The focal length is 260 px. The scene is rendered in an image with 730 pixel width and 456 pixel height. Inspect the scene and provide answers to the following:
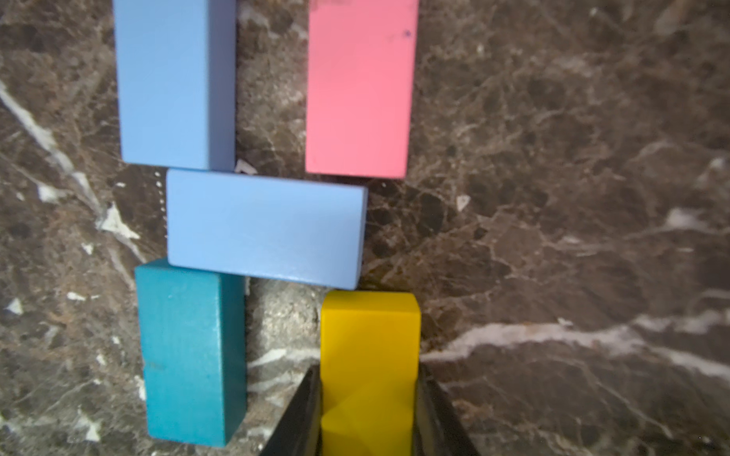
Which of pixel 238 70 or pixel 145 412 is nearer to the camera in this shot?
pixel 238 70

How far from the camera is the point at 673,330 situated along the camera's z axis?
0.284ft

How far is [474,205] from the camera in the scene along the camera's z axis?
0.087 metres

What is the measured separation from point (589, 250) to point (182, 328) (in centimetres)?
13.6

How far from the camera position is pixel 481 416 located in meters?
0.097

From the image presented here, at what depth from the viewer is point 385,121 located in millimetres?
72

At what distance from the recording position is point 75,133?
3.85 inches

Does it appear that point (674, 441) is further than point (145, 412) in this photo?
No

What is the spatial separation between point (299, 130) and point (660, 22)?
0.362 ft

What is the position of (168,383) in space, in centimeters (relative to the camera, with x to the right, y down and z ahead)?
(-6.8, 5.0, 9.1)

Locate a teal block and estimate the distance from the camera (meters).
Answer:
[188, 352], 0.089 meters

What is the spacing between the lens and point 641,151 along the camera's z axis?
0.264ft

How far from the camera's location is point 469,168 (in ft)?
0.282

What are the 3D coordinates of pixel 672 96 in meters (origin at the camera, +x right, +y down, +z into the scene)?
(0.091, -0.036, 0.078)

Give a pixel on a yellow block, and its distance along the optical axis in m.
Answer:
(369,331), 0.080 m

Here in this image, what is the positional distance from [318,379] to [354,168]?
63 millimetres

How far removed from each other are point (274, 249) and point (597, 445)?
0.132m

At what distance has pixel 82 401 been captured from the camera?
0.114 m
